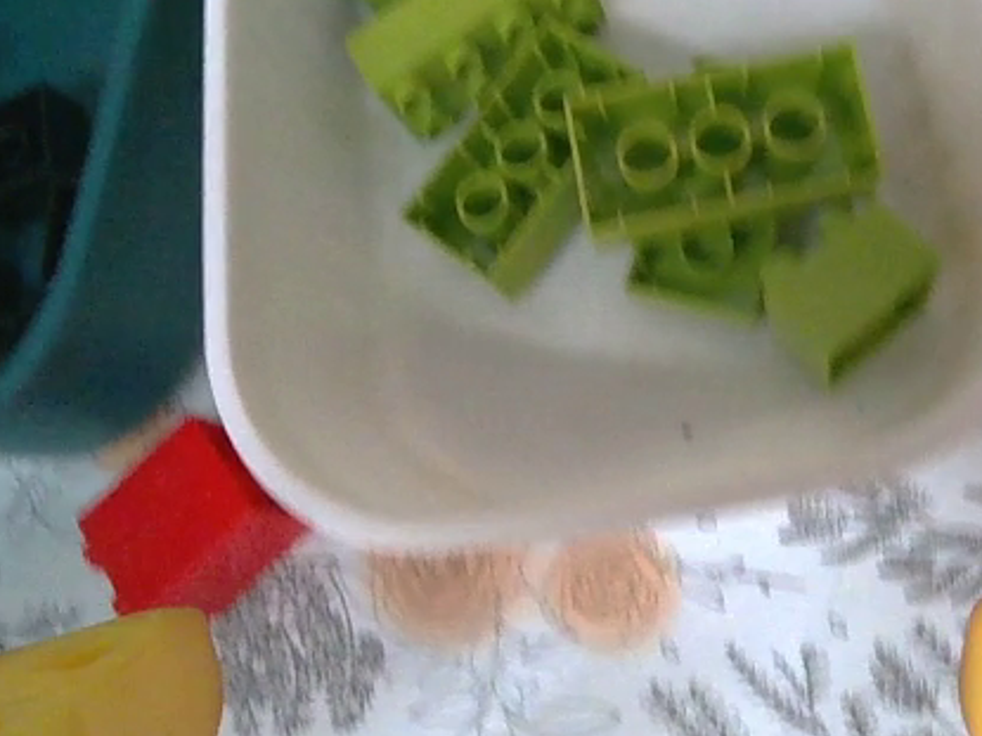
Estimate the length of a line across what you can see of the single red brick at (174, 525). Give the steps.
Real span ~ 4.0 cm
Opposite edges: (127, 476), (239, 595)
Span in pixels = sqrt((239 - 127)**2 + (595 - 476)**2) = 163 px
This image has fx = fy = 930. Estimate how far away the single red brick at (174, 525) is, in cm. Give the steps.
Depth = focal length * real span / span in pixels = 930 * 4.0 / 163 = 22.8 cm
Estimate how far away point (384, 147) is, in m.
0.257
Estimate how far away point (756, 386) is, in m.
0.218
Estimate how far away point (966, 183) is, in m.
0.190
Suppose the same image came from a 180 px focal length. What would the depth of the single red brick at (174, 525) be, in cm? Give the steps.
Depth = focal length * real span / span in pixels = 180 * 4.0 / 163 = 4.4 cm
